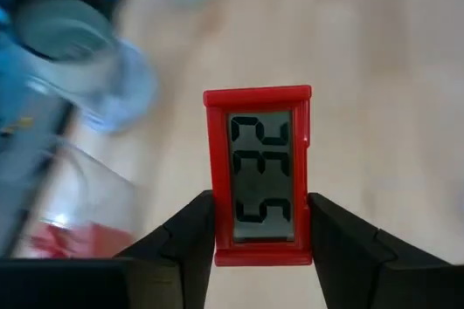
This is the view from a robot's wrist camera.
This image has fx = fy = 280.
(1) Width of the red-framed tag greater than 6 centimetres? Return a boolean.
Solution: False
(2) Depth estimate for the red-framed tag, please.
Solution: 9.3 centimetres.
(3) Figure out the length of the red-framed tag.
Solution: 5.8 centimetres.
